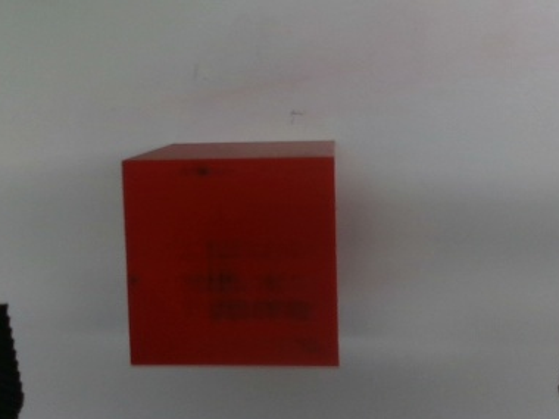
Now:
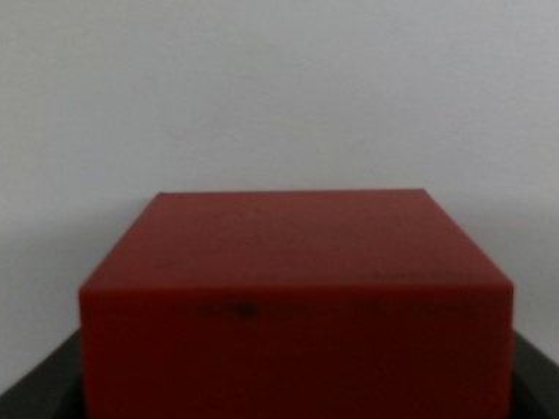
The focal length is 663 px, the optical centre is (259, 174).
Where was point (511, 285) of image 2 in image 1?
moved
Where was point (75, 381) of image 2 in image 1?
on the gripper
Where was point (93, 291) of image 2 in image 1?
on the gripper
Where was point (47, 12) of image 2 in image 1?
out of view
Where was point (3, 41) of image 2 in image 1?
out of view
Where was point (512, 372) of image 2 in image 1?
on the gripper
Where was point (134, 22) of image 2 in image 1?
out of view
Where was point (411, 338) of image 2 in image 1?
moved
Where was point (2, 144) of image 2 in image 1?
out of view
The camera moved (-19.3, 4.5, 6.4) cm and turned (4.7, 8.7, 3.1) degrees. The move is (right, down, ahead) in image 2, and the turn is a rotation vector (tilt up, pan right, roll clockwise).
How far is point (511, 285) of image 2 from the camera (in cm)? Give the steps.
Same point in image 1: it moved, so can't triangulate
Depth: about 8.1 cm
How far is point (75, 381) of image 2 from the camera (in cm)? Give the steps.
Same point in image 1: it moves with the camera, so can't triangulate
Depth: about 8.7 cm
